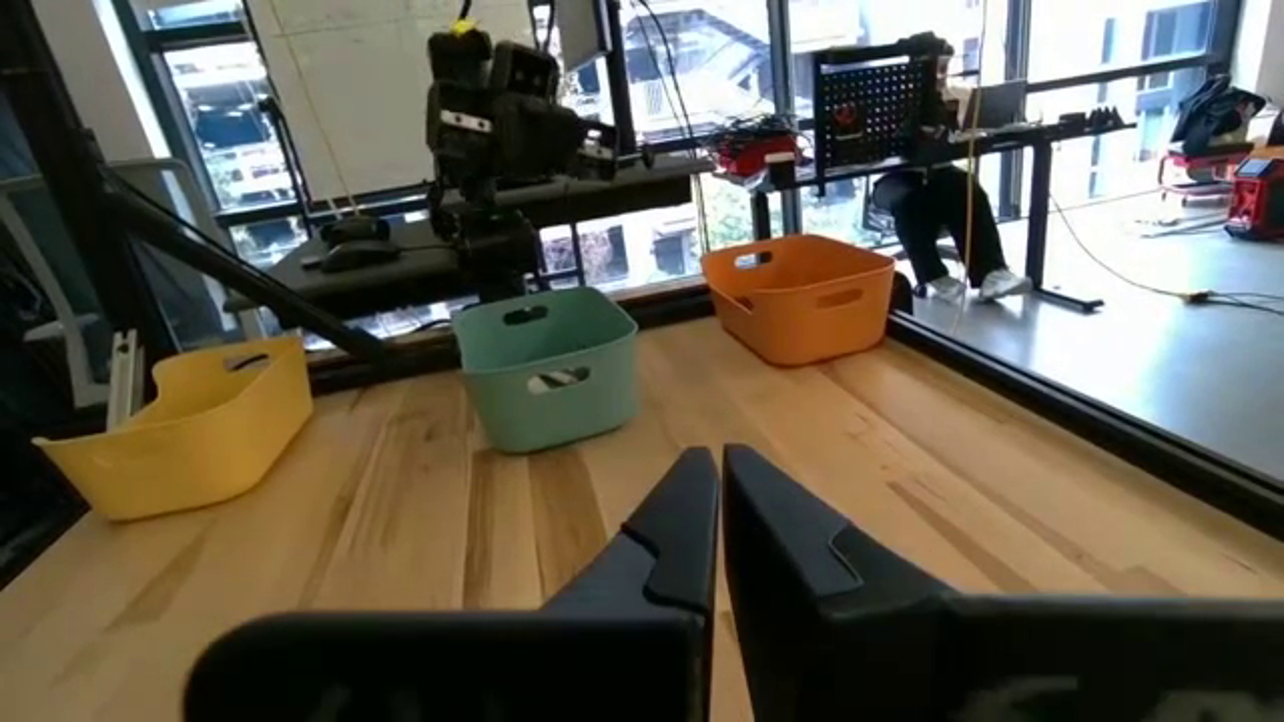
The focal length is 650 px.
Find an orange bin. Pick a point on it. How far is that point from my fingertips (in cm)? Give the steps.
Where the fingertips would meet: pixel (717, 471), depth: about 10.9 cm
Orange bin: pixel (823, 301), depth: about 57.4 cm
Forward = object depth - fingertip depth = 57.4 - 10.9 = 46.5 cm
Right of the fingertips: about 13.8 cm
Down from the fingertips: about -7.0 cm
Total distance = sqrt(forward^2 + right^2 + down^2) = sqrt(46.5^2 + 13.8^2 + (-7.0)^2) = 49.0 cm
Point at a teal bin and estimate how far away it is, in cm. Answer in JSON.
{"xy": [546, 341], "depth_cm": 67.6}
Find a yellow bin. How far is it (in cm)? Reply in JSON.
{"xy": [189, 454], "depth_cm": 47.9}
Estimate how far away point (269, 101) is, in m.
2.714
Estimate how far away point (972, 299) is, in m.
3.123
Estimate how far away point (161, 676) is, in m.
0.339
